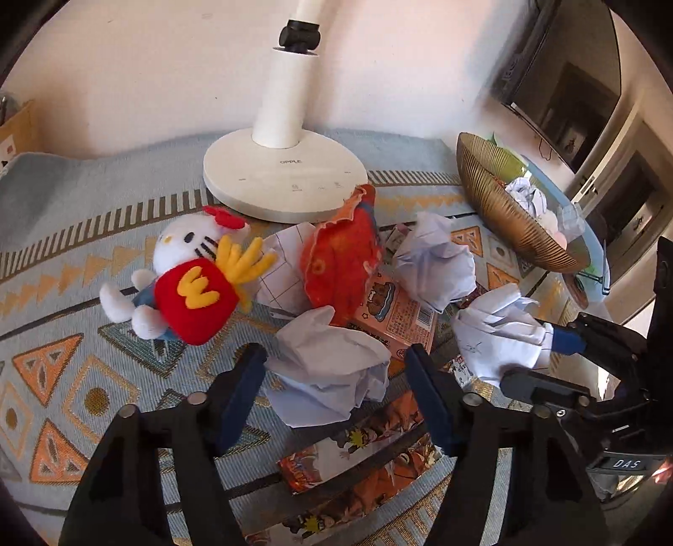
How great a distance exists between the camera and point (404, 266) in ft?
0.533

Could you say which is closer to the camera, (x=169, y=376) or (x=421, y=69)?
(x=169, y=376)

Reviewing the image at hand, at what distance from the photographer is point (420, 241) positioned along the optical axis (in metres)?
0.154

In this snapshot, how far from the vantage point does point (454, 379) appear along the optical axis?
0.270 ft

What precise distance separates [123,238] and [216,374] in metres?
0.127

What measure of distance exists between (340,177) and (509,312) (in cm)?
18.0

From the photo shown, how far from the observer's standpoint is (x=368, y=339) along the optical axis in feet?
0.352

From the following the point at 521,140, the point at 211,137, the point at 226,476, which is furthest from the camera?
the point at 521,140

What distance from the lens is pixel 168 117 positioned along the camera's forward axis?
19.9 centimetres

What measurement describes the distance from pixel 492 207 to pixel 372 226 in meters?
0.190

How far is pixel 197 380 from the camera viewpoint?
0.115 m

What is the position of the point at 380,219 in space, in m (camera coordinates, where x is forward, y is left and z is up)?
(0.232, -0.043, 0.057)

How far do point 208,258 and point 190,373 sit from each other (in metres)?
0.062

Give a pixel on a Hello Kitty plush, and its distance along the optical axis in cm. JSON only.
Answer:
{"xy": [185, 281], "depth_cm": 10.0}

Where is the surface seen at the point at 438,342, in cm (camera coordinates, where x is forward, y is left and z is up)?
(17.1, -7.5, -4.4)

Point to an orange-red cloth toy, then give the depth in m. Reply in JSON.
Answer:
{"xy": [341, 255], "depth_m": 0.120}

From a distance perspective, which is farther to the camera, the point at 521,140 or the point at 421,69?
the point at 521,140

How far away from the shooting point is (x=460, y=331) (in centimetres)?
12.8

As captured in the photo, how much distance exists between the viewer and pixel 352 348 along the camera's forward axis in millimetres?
104

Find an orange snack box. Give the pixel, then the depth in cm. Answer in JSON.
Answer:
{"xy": [395, 311], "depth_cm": 15.1}

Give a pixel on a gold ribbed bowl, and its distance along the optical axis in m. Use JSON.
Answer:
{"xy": [504, 214], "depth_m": 0.228}
